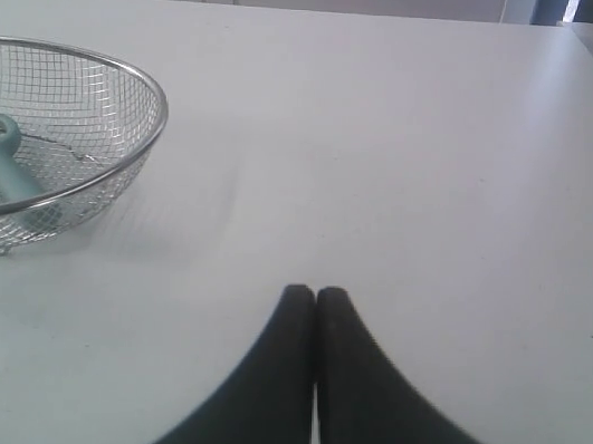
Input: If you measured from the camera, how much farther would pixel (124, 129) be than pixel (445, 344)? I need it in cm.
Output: around 12 cm
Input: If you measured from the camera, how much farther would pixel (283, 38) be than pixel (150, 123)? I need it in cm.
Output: around 24 cm
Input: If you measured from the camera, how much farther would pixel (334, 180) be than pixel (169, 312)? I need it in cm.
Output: around 10 cm
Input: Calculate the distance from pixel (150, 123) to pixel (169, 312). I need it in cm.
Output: around 14 cm
